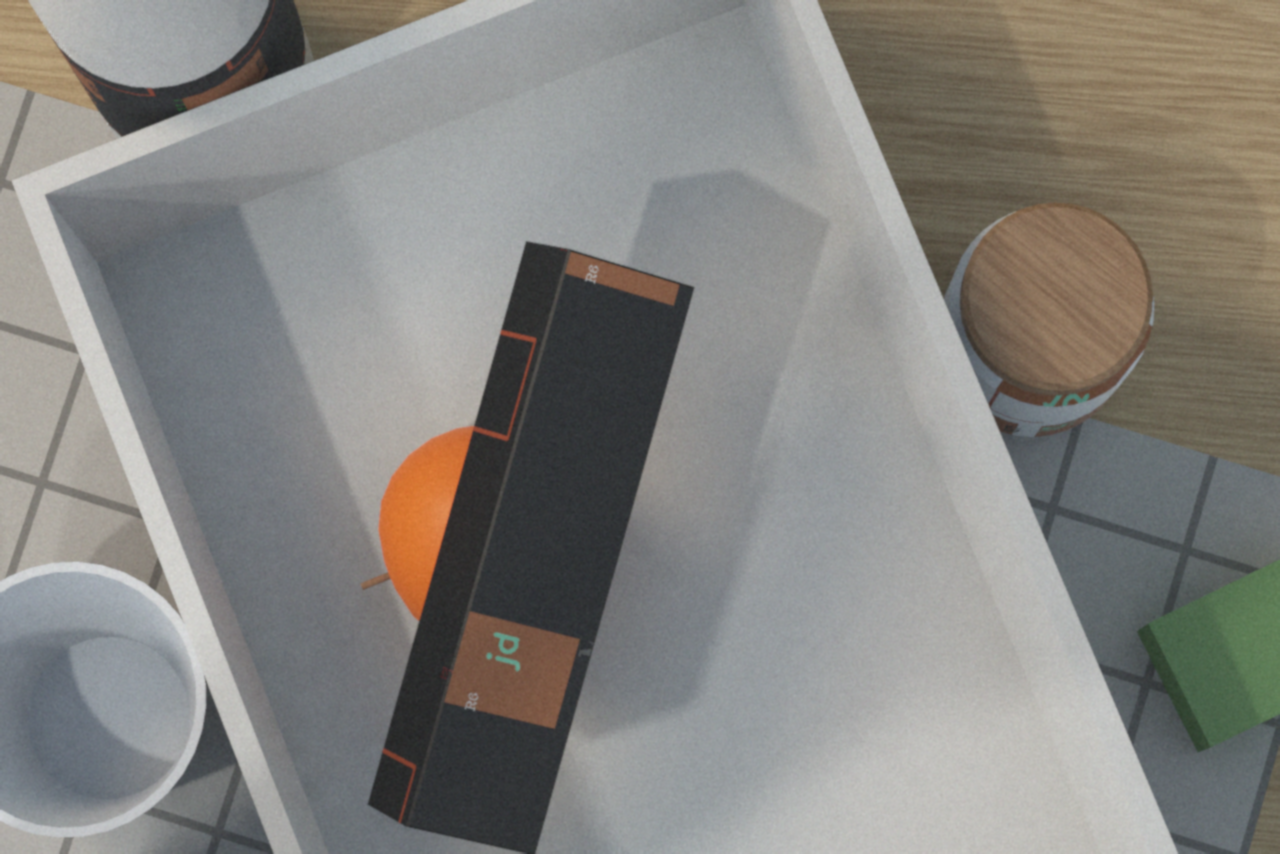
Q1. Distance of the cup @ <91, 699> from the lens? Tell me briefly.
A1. The scene depth at the cup @ <91, 699> is 1.31 metres.

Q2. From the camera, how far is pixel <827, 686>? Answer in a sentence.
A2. From the viewpoint of this photo, pixel <827, 686> is 1.31 metres away.

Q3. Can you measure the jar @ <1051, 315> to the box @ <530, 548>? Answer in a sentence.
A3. In the real scene, the jar @ <1051, 315> and the box @ <530, 548> are separated by 0.18 metres, point to point.

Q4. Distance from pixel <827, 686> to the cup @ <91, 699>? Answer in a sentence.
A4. As the crow flies, the cup @ <91, 699> to pixel <827, 686> is 0.25 metres.

